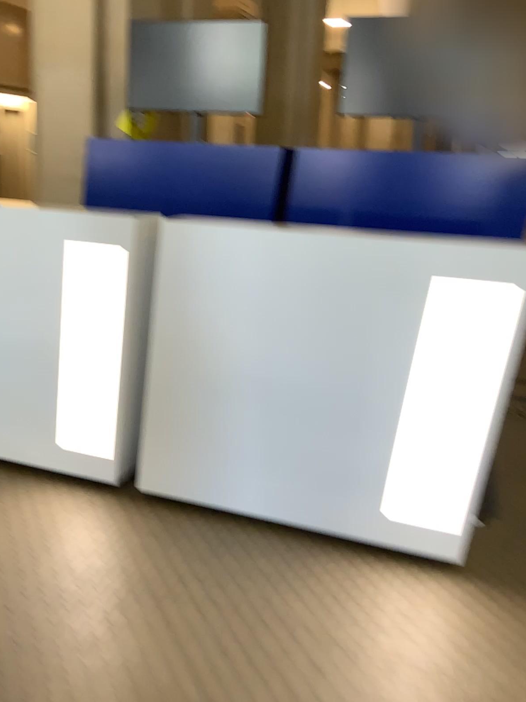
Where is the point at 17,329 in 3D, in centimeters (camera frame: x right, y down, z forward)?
(-103, -9, 295)

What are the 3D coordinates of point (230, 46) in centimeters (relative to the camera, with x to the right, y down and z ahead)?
(-19, -184, 425)

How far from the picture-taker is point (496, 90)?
3.78 metres

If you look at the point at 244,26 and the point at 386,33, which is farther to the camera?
the point at 244,26

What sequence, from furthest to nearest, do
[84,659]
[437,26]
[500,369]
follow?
[437,26] → [500,369] → [84,659]

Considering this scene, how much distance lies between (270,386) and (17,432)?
4.05 ft

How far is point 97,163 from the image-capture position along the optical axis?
4449mm

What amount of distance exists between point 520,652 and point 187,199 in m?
3.05

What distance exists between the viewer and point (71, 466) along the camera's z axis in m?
3.03

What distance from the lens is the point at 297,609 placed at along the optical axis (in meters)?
2.32

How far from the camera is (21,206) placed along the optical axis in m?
2.83

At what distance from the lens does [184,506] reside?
2902 mm

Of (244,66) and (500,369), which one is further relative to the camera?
(244,66)

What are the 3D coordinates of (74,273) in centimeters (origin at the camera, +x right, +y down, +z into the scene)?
(-75, -31, 279)

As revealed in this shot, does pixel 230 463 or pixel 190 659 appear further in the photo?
pixel 230 463

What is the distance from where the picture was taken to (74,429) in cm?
301

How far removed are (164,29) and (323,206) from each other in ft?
5.22

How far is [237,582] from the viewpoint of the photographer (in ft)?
8.00

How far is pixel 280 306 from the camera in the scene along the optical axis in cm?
250

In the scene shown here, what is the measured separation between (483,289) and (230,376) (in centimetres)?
95

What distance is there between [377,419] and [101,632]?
1.14 m

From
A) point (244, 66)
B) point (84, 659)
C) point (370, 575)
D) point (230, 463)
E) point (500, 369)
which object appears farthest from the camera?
point (244, 66)

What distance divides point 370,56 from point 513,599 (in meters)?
2.91
